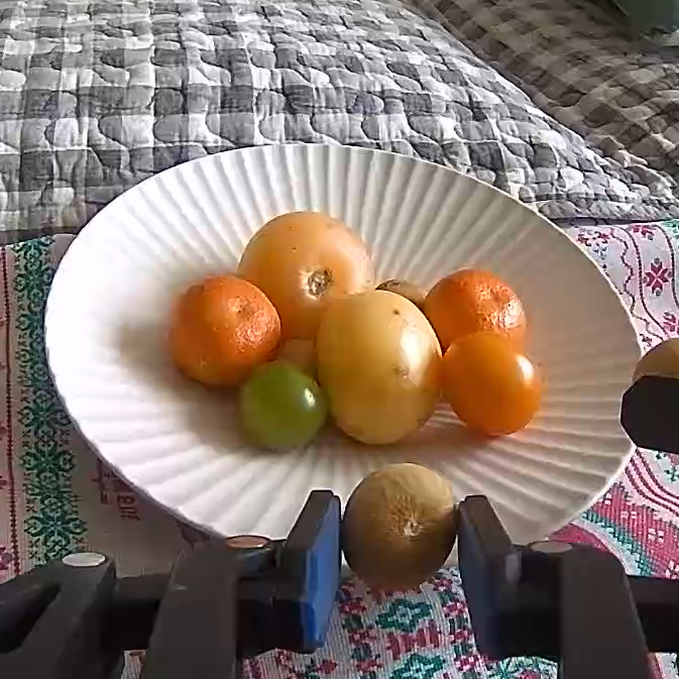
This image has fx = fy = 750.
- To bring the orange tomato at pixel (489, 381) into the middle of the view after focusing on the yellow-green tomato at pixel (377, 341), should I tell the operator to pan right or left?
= right
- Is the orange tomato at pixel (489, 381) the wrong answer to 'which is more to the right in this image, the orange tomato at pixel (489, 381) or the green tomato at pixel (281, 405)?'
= no
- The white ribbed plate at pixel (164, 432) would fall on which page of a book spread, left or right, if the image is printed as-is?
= left
